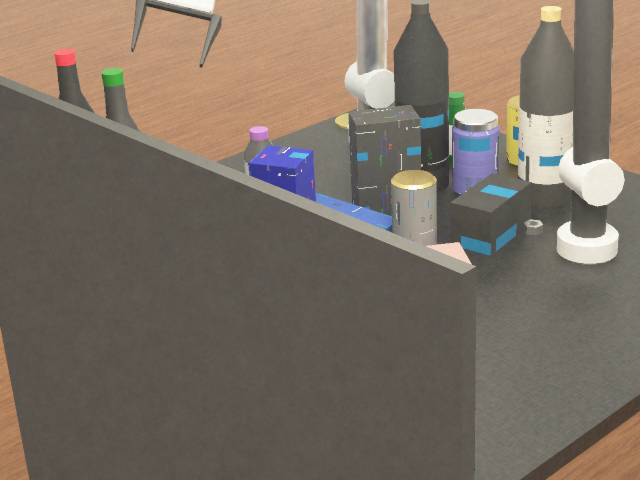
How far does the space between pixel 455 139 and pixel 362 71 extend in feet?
0.907

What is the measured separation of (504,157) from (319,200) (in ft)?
1.312

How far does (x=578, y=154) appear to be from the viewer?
5.651ft

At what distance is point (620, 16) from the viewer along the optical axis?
5.574 metres

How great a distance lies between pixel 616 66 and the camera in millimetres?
4955

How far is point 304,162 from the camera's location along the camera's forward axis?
1.710 meters

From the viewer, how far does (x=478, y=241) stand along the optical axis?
1813 mm

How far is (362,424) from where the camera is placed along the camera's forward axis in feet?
4.374

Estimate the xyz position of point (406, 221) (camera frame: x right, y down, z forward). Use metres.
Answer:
(0.126, -0.027, 1.778)

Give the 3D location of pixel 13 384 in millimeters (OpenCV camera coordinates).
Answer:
(-509, 240, 2035)

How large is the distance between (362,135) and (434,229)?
0.195 m

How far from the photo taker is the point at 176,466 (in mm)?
1696

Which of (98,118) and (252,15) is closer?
(98,118)

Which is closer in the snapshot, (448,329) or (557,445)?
(448,329)

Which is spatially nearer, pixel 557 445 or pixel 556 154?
pixel 557 445

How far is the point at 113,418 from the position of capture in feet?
5.886

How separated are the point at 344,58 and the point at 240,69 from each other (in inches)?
17.62
